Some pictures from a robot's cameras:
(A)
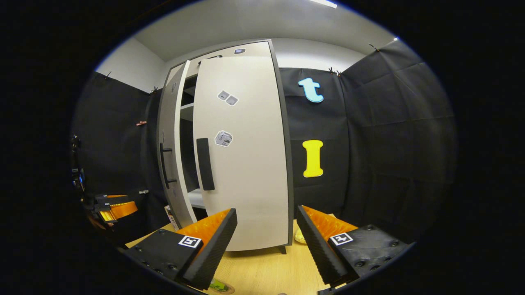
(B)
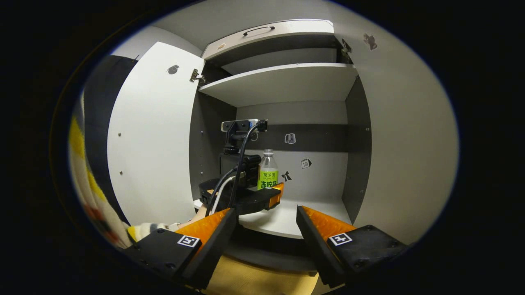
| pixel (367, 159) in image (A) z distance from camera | 0.788 m. |
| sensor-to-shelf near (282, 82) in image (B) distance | 0.329 m. |
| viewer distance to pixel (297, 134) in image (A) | 1.024 m. |
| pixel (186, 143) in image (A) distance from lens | 0.613 m. |
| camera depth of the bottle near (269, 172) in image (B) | 0.346 m. |
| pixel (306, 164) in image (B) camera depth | 0.478 m. |
